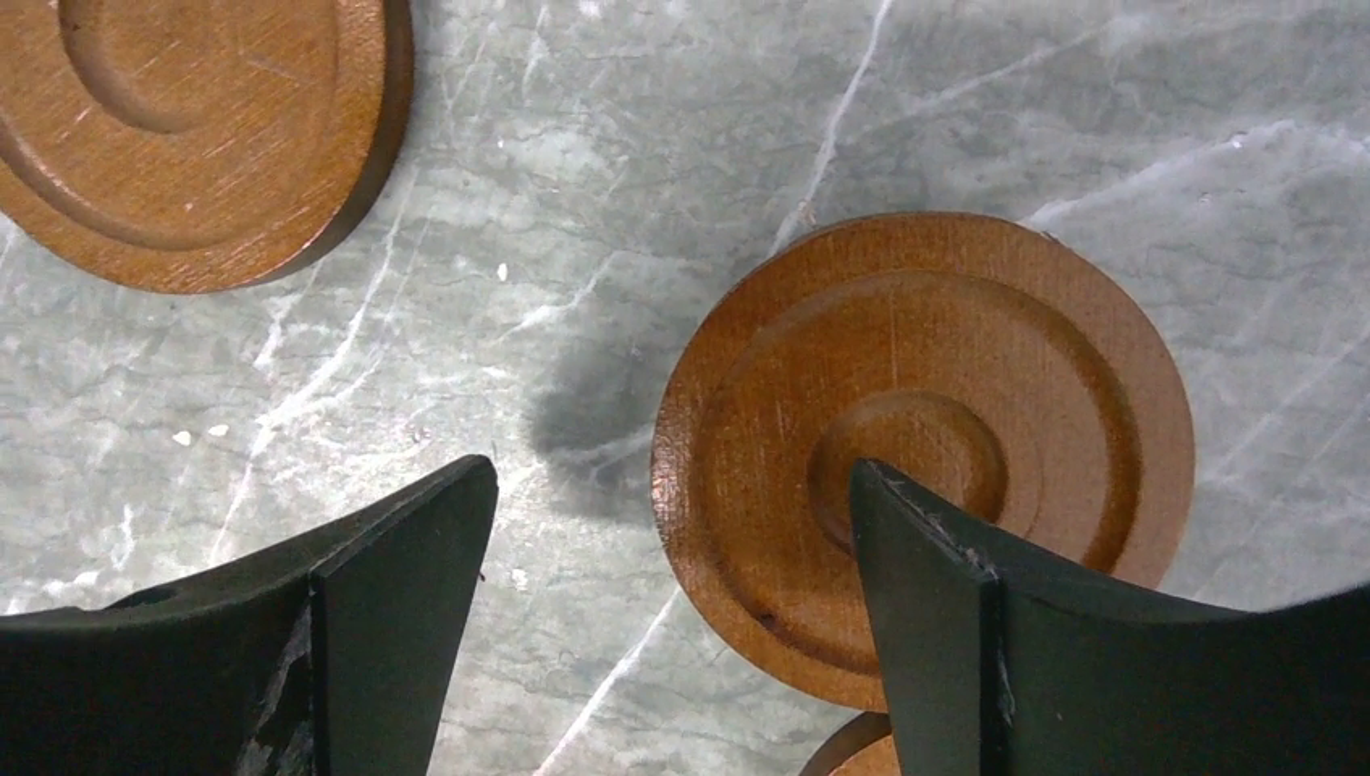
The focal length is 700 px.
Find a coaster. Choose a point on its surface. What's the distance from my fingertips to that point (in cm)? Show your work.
Where the fingertips would meet: at (670, 473), depth ~ 14.9 cm
Coaster: at (760, 451), depth ~ 15.0 cm
Ahead = object depth - fingertip depth = 15.0 - 14.9 = 0.1 cm
Right of the fingertips ~ 1.9 cm
Down from the fingertips ~ -0.4 cm
Total distance = sqrt(ahead**2 + right**2 + down**2) = sqrt(0.1**2 + 1.9**2 + (-0.4)**2) = 1.9 cm
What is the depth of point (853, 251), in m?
0.135
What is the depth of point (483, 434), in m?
0.166
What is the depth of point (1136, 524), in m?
0.140
